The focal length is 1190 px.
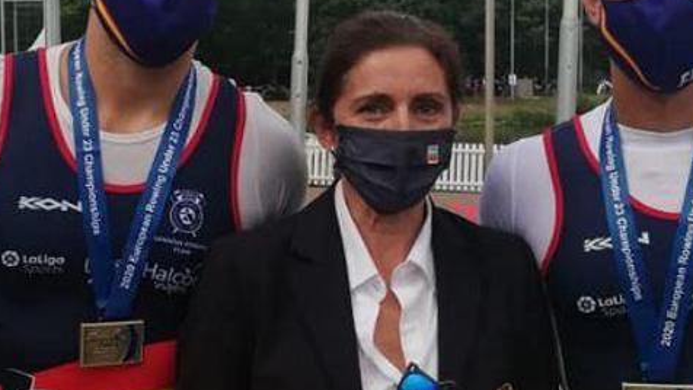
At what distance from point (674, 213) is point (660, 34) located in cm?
39

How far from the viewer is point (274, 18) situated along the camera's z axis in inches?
2694

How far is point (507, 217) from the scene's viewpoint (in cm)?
285

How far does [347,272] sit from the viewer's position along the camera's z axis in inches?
99.8

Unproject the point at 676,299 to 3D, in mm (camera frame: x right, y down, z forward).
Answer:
(702, 221, 2595)

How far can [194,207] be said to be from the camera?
2.69 m

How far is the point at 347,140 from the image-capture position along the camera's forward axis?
8.50ft

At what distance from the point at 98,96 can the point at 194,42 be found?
258 millimetres

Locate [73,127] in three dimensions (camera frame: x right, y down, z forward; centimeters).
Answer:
(-62, -15, 268)

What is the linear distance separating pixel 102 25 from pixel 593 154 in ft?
3.83

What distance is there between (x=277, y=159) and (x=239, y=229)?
216 millimetres

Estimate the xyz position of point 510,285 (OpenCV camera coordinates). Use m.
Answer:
(0.35, 0.19, 2.55)

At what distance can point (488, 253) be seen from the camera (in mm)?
2588

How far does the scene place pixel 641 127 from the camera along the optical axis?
108 inches

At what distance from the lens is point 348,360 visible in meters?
2.42

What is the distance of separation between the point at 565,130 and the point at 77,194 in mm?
1145

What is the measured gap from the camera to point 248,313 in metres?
2.47

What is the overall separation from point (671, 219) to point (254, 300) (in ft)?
3.06
